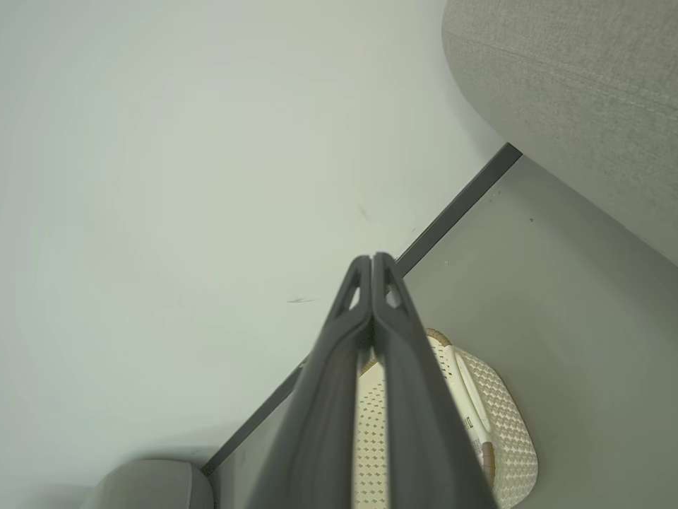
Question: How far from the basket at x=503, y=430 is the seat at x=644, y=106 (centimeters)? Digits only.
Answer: 33.9

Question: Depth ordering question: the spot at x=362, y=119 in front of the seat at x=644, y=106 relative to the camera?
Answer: No

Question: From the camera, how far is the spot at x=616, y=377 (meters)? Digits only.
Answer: 0.399

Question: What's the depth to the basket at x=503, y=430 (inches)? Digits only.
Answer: 14.8

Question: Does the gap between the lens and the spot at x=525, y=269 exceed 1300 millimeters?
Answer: No

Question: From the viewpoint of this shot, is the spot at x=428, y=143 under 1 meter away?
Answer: Yes

